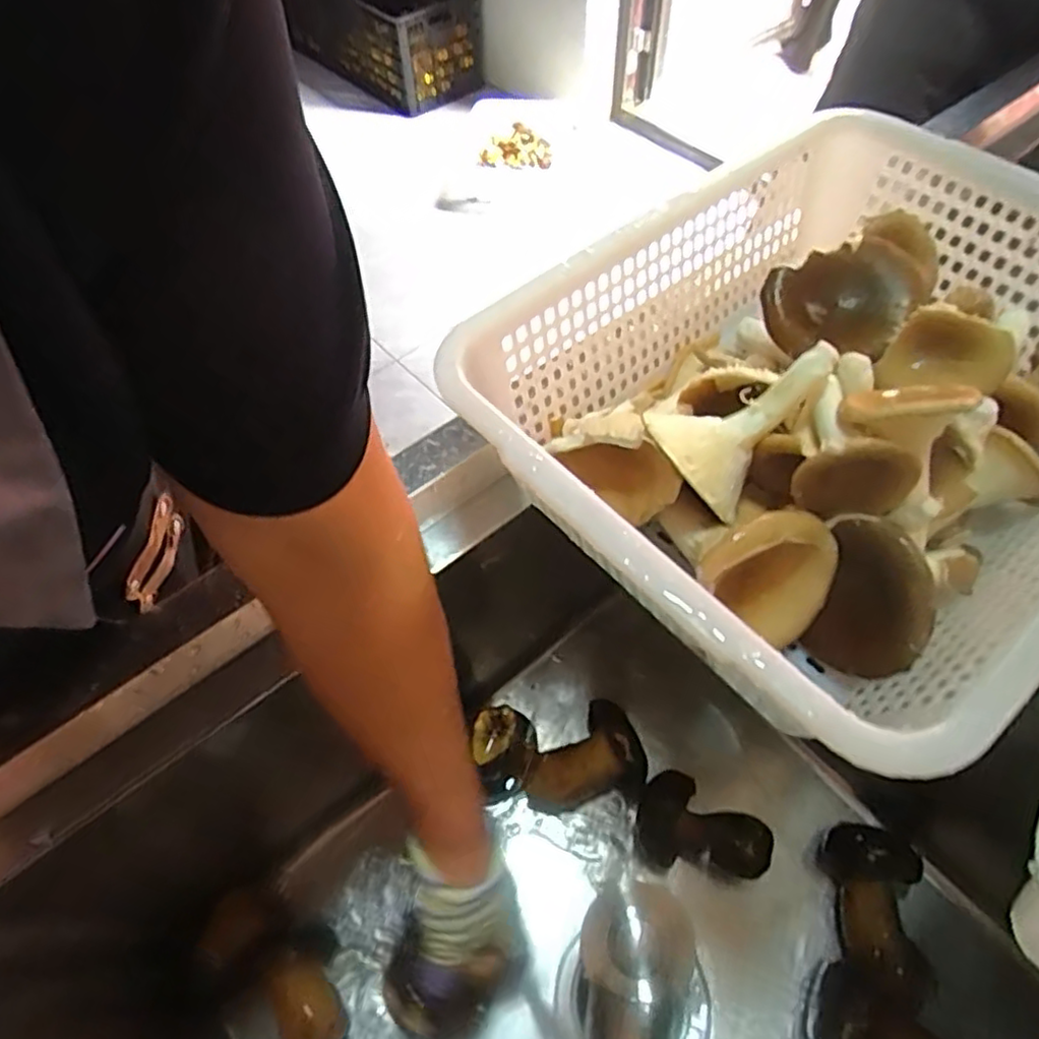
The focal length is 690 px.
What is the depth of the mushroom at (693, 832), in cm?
55.0
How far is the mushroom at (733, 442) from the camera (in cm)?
37.6
